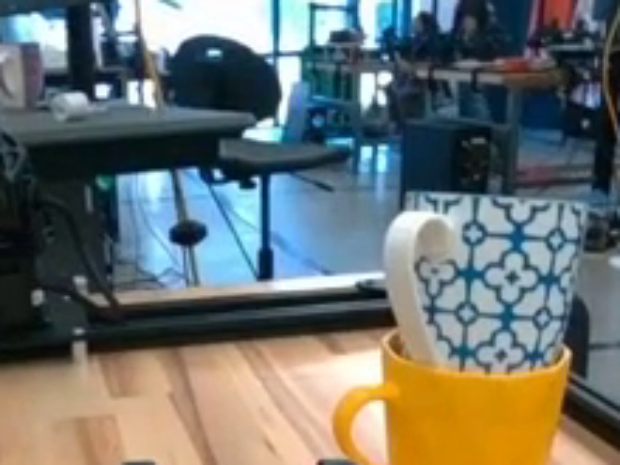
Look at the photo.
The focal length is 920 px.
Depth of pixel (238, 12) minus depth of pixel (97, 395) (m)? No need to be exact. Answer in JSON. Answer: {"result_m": 4.61}
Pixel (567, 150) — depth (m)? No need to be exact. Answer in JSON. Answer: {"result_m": 5.14}
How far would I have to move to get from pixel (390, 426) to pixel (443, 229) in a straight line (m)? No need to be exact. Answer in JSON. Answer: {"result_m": 0.11}
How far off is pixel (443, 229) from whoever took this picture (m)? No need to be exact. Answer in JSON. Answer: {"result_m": 0.44}
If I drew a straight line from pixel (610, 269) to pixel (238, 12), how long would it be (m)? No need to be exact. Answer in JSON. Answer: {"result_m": 2.38}
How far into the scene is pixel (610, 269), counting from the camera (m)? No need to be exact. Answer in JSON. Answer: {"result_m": 4.74}
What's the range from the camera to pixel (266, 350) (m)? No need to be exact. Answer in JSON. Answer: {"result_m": 0.74}
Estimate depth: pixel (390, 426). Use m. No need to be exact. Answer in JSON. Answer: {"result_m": 0.47}
